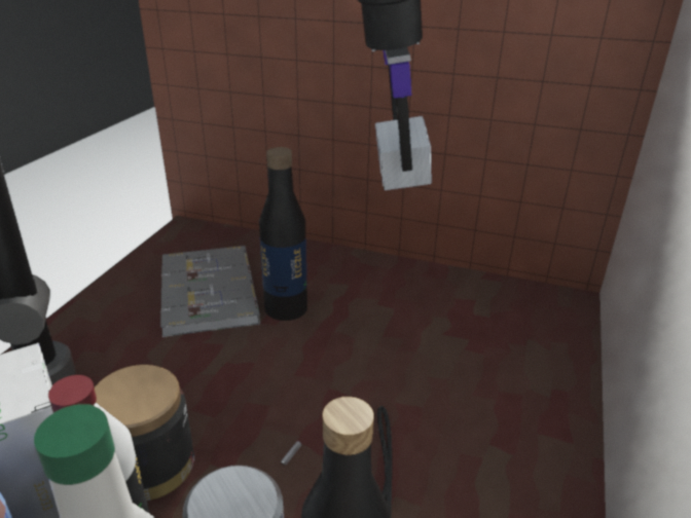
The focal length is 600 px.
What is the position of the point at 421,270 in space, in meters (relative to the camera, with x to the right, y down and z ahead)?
(0.115, 0.018, 0.929)

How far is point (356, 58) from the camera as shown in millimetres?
831

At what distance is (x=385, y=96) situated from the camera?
84.4 cm

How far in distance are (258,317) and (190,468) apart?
0.25 metres

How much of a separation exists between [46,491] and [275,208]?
0.39 m

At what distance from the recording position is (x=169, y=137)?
1.00 metres

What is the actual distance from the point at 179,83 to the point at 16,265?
44.3 centimetres

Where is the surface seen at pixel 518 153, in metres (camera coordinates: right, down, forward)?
(0.234, -0.142, 0.825)

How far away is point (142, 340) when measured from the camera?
773 mm

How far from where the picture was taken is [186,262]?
909 mm

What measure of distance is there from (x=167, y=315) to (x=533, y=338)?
482 mm

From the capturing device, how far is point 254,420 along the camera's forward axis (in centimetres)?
66.0

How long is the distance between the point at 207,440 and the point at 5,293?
0.856 ft

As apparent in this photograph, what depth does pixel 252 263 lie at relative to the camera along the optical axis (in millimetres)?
939

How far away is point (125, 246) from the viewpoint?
2.72 m

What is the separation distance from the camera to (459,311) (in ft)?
2.76

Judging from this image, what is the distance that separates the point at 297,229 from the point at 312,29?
11.48 inches

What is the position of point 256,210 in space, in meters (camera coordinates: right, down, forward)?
(-0.151, -0.083, 1.013)
